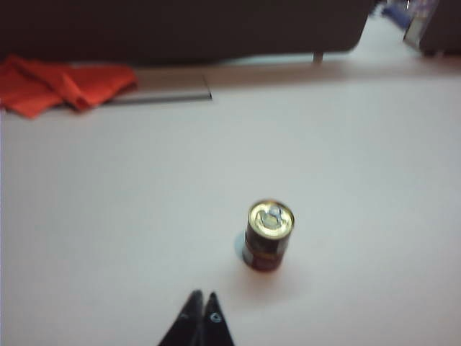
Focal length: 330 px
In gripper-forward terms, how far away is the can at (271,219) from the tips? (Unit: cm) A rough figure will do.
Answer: 24 cm
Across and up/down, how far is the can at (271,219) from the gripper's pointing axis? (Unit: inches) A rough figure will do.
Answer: right: 2 in and down: 6 in
